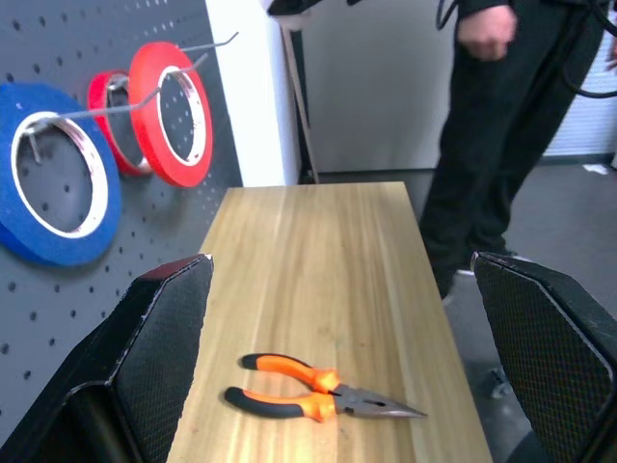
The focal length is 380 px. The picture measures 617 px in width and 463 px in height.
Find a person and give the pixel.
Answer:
[512, 117]

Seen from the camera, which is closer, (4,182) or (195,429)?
(4,182)

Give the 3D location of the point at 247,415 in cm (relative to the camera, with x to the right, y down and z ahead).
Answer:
(-4.7, 14.1, 29.1)

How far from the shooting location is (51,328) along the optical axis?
23.7cm

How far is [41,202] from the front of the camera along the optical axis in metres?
0.226

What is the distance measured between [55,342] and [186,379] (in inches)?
8.32

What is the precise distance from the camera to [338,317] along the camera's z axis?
371mm

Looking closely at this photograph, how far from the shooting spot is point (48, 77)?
0.794 feet

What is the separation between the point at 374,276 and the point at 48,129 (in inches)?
12.63

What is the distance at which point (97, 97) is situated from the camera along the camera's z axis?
27.1cm

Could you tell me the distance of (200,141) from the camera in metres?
0.344

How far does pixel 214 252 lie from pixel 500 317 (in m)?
0.421

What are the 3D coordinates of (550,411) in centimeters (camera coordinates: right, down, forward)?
(4.5, 3.3, 7.0)

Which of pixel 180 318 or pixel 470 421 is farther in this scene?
pixel 470 421

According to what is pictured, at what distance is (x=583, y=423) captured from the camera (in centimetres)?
6.2

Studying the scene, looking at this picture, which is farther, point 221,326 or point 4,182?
point 221,326

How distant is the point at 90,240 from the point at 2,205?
0.070 m

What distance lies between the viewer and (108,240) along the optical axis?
0.271 metres
